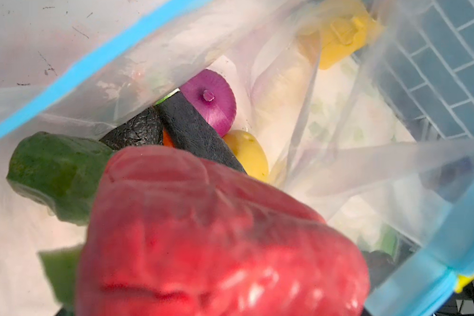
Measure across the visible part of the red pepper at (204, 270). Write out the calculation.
Physical size ≈ 6.4 cm
Endpoints: (81, 256), (368, 289)
Size in pixels = √((368 - 81)² + (289 - 256)²) = 289 px
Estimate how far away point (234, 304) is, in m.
0.061
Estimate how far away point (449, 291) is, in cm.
11.9
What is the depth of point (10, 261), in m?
0.240
